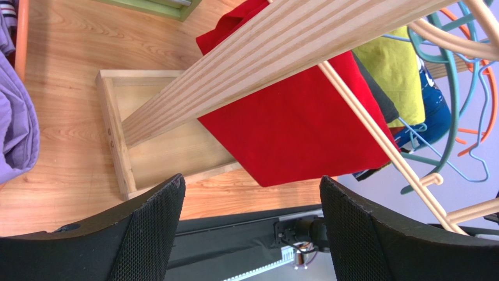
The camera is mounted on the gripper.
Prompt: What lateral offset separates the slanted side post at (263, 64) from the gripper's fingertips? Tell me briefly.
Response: Maybe 0.8 cm right.

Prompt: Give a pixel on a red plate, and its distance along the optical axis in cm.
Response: I'd need a view that shows the red plate, and this one doesn't.

